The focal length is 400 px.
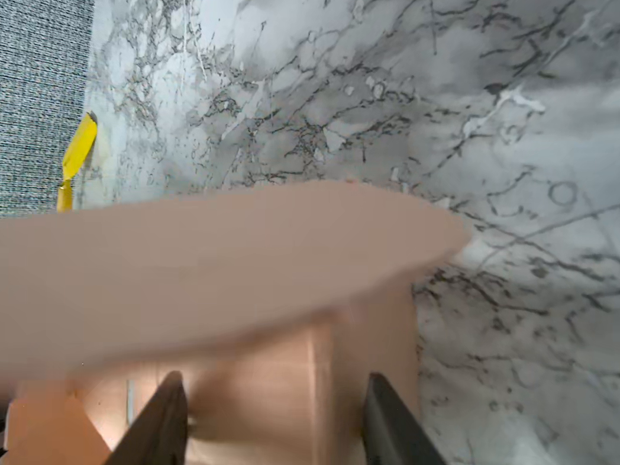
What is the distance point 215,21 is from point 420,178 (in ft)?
0.62

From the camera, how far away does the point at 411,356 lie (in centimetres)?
12.7

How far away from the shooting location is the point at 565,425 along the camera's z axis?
0.10 meters

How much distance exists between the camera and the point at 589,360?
0.320ft

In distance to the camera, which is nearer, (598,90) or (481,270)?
(598,90)

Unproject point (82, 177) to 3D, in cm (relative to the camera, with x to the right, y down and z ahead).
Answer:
(-34.7, -7.8, 57.2)

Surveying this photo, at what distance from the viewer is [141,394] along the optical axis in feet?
0.47

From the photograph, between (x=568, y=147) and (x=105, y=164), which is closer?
(x=568, y=147)

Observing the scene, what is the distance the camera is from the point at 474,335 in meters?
0.12

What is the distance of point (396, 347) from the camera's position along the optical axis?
0.12 meters

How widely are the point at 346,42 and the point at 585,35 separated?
0.08m

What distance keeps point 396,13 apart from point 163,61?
0.25 metres

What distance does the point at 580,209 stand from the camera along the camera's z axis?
0.10 metres

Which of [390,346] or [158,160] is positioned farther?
[158,160]

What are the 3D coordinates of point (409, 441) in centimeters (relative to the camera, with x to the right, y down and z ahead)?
(1.7, 3.4, 7.9)

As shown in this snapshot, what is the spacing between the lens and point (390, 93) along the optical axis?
13.7 cm

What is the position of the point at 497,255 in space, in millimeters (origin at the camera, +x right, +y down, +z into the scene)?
(49, 5, 111)

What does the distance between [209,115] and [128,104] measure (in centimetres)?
20.4

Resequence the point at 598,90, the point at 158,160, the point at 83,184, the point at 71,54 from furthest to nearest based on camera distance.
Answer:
the point at 71,54, the point at 83,184, the point at 158,160, the point at 598,90

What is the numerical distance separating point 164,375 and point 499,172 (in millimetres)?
100

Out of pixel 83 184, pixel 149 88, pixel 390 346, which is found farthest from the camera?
pixel 83 184

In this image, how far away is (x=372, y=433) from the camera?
0.305ft

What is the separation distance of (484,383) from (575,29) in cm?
8.6
